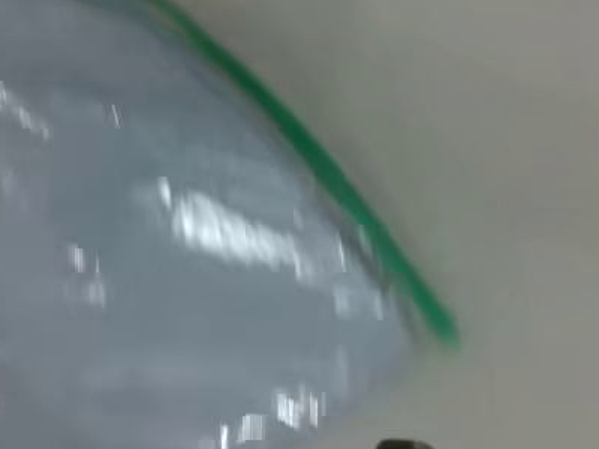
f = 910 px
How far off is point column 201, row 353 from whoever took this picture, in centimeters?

Looks like 38.9 cm.

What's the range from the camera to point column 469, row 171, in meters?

About 0.406 m.

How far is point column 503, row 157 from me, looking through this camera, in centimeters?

40.7 cm, roughly.

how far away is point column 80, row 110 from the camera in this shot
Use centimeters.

43.8 cm or so.

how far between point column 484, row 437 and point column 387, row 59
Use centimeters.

Looks like 17.5 cm.

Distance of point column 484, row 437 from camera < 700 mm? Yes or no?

yes

